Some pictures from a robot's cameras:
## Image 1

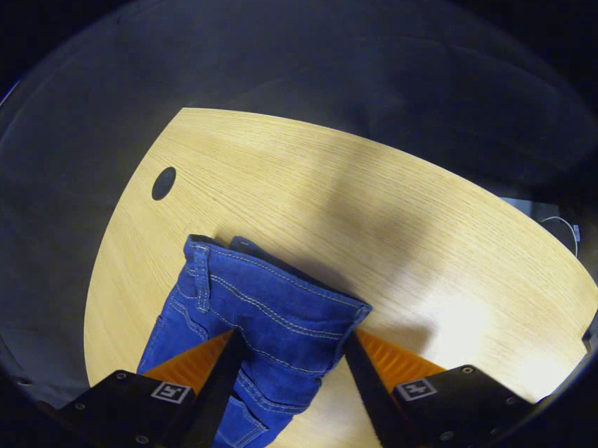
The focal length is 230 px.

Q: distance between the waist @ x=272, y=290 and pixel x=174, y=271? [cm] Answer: 14.3 centimeters.
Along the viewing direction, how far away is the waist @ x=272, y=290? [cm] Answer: 12.7 centimeters.
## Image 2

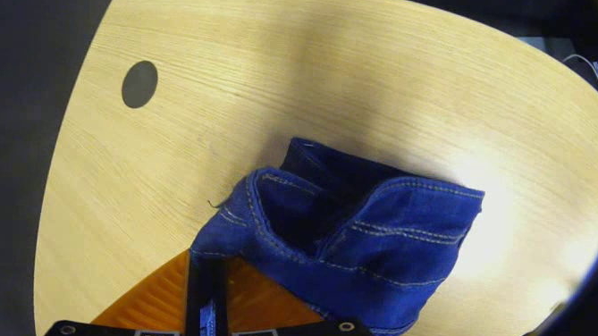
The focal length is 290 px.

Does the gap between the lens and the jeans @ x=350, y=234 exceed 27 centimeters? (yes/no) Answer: No.
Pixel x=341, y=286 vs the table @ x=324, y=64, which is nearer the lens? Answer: Pixel x=341, y=286.
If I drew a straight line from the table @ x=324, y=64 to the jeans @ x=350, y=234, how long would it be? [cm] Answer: 12.7 centimeters.
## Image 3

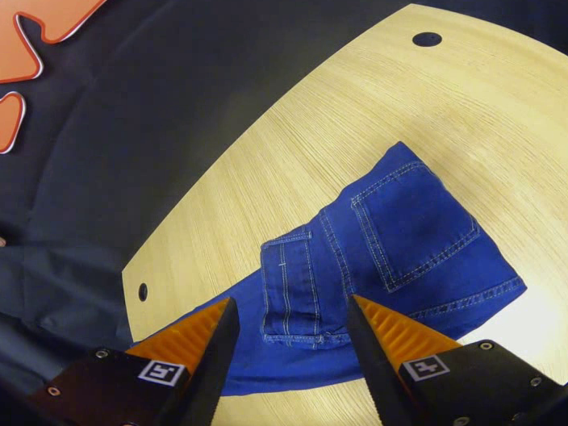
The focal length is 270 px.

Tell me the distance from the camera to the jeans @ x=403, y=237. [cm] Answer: 21.3 centimeters.
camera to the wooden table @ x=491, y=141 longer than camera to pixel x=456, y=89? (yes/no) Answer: No.
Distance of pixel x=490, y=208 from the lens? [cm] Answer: 19.8 centimeters.
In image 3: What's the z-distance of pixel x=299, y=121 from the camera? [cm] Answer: 41.4 centimeters.
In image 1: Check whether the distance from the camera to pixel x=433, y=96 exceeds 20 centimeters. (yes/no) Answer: Yes.
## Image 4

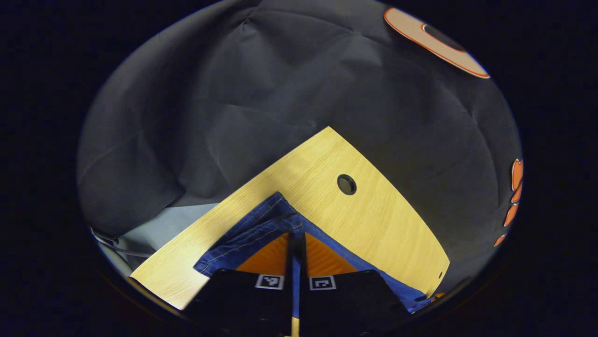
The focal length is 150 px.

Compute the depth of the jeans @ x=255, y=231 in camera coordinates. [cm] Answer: 19.2 centimeters.
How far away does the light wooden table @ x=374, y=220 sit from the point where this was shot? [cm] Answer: 31.0 centimeters.
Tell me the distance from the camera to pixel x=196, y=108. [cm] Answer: 37.2 centimeters.
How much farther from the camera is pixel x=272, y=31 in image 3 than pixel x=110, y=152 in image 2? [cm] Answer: 6.4 centimeters.
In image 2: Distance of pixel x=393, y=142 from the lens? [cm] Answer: 17.9 centimeters.
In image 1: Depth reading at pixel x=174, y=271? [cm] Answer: 20.8 centimeters.
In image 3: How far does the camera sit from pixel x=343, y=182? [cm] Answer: 32.7 centimeters.
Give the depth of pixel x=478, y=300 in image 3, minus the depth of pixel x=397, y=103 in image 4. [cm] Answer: -10.6 centimeters.
